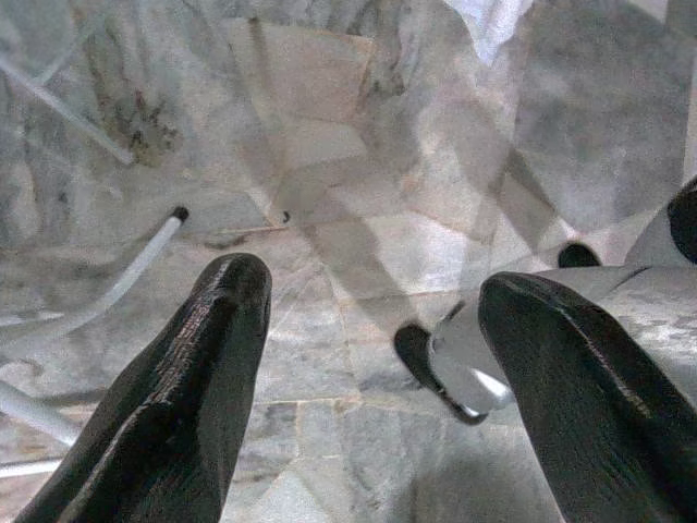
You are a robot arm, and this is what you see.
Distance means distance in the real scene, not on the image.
A straight line from the spot at pixel (555, 363) to the spot at pixel (33, 208) would be 109.5cm long.
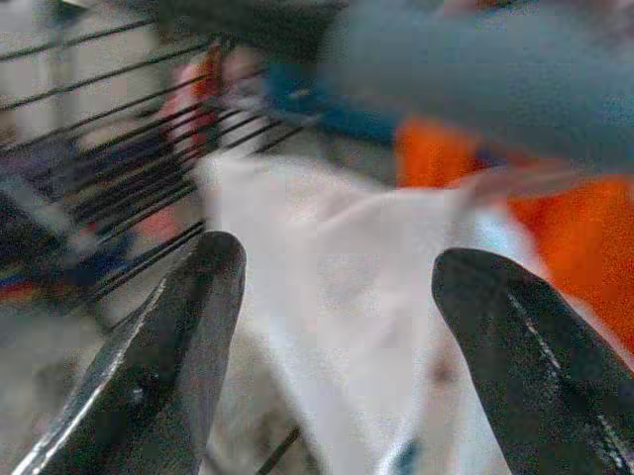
A straight line from the spot at pixel (475, 364) to the spot at pixel (581, 353) would be 2.4cm long.
